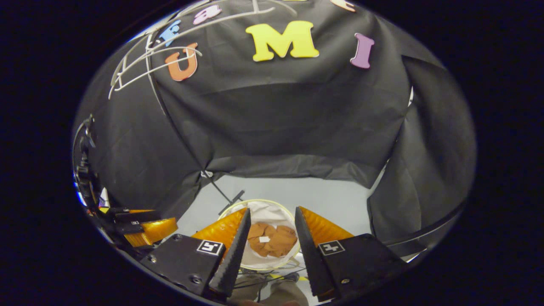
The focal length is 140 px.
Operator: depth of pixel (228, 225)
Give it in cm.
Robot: approx. 9.9 centimeters
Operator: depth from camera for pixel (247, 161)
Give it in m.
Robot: approx. 1.234 meters
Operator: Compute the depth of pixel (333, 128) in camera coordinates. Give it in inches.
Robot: approx. 34.3 inches
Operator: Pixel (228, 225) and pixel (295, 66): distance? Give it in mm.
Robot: approx. 785 millimeters
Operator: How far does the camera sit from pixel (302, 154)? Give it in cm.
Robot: approx. 111.8 centimeters
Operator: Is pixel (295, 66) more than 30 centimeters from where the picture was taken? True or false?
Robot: true
